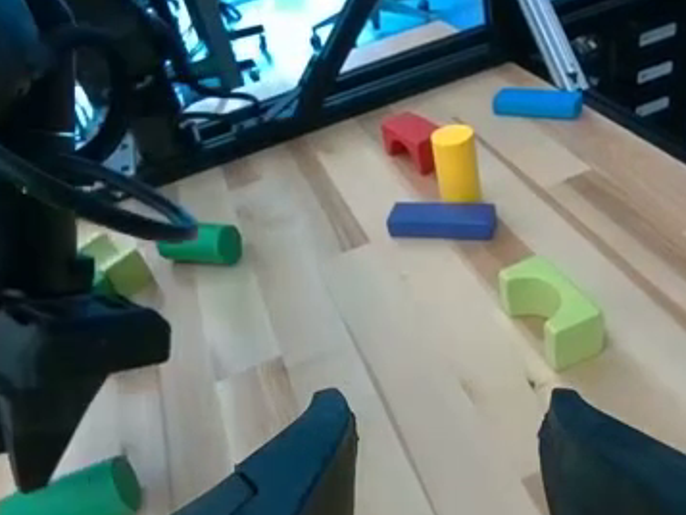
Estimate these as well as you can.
Prompt: If you stood in front of the camera, facing it, which way, right or left, would you turn your head to look straight at the green cylinder @ [95, 498]?
Response: Right

Prompt: If the image were rotated 180 degrees, which side of the yellow cylinder @ [452, 139] would the green cylinder @ [95, 498] be on, right or left?
Response: Right

